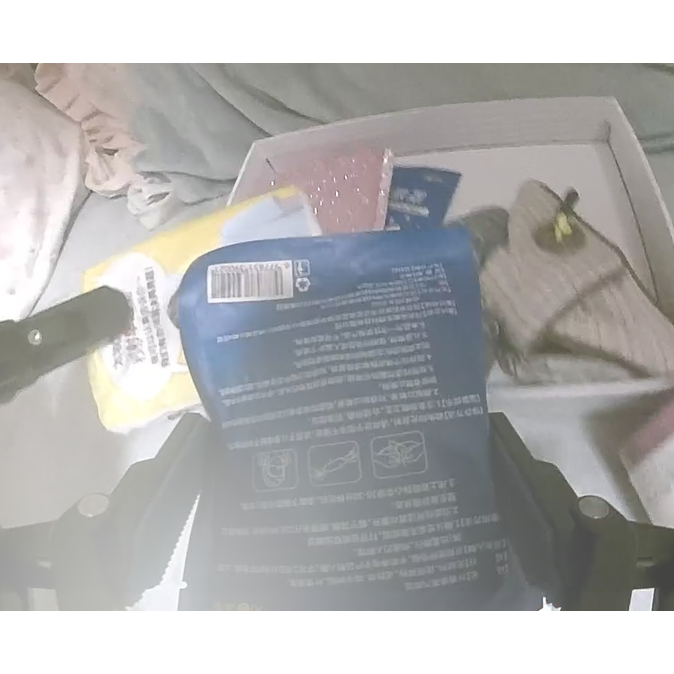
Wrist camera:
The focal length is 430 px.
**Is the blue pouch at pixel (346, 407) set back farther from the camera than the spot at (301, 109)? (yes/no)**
No.

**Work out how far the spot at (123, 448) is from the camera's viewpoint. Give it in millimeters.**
268 millimeters.

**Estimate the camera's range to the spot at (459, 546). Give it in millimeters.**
93 millimeters.

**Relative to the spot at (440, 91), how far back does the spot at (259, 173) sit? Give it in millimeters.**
54 millimeters.

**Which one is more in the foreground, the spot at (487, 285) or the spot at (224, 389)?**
The spot at (224, 389).

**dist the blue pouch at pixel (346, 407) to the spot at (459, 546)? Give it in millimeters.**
47 millimeters.

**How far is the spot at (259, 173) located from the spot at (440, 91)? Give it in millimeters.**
146 millimeters.

